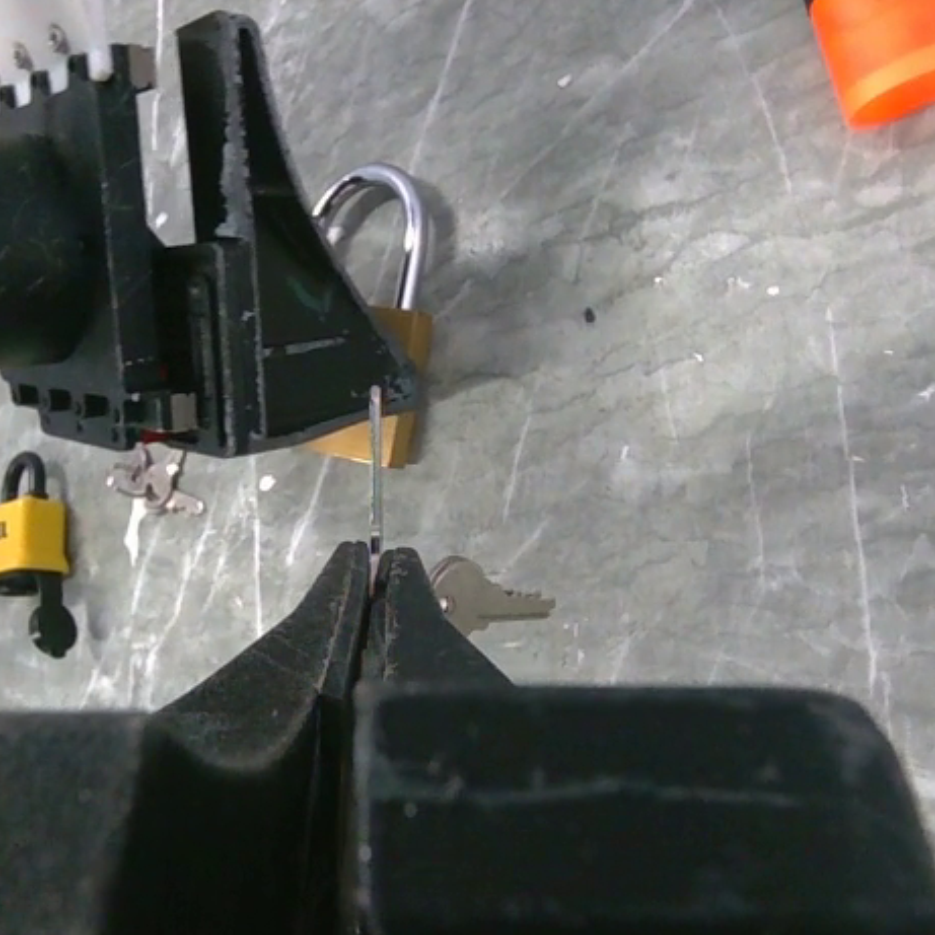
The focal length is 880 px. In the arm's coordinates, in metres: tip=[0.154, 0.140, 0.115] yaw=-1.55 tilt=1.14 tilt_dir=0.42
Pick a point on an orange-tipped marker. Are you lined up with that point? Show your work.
Orange-tipped marker: at (891, 41)
Spot straight below the gripper: (660, 566)
Gap right in the picture ≈ 0.065 m
Gap up in the picture ≈ 0.115 m
Picture right, in the arm's axes = (cos(yaw), sin(yaw)) = (cos(-1.55), sin(-1.55)) = (0.021, -1.000)
Picture up, in the arm's axes = (-sin(yaw), cos(yaw)) = (1.000, 0.021)
Move = gap right * picture right + gap up * picture up = 0.065 * (0.021, -1.000) + 0.115 * (1.000, 0.021) = (0.116, -0.063) m
New position = tip + move = (0.154, 0.140) + (0.116, -0.063) = (0.270, 0.077) m
Distance to move = sqrt(0.116^2 + (-0.063)^2) = 0.132 m
Lined up (within 0.02 m)? 0.132 >= 0.02, so no
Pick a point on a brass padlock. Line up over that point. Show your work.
Brass padlock: at (408, 325)
Spot straight below the gripper: (660, 566)
Gap right in the picture ≈ -0.074 m
Gap up in the picture ≈ 0.075 m
Picture right, in the arm's axes = (cos(yaw), sin(yaw)) = (cos(-1.55), sin(-1.55)) = (0.021, -1.000)
Picture up, in the arm's axes = (-sin(yaw), cos(yaw)) = (1.000, 0.021)
Move = gap right * picture right + gap up * picture up = -0.074 * (0.021, -1.000) + 0.075 * (1.000, 0.021) = (0.073, 0.076) m
New position = tip + move = (0.154, 0.140) + (0.073, 0.076) = (0.227, 0.216) m
Distance to move = sqrt(0.073^2 + 0.076^2) = 0.105 m
Already lined up (within 0.02 m)? 0.105 >= 0.02, so no
